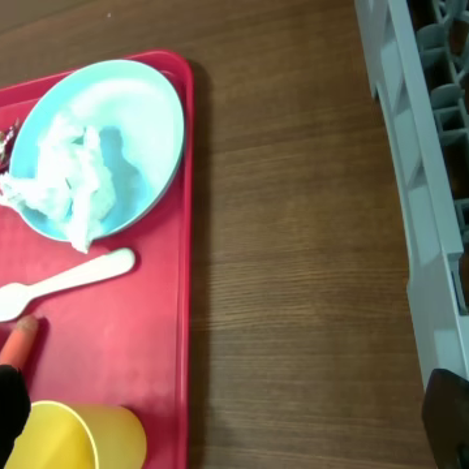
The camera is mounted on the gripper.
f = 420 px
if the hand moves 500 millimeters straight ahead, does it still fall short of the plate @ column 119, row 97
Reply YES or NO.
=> NO
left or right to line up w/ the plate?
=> left
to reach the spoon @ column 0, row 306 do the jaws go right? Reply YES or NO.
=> NO
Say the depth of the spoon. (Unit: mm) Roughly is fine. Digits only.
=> 380
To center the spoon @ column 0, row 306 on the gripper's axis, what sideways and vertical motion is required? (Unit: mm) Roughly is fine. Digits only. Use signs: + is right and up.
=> (-201, -147)
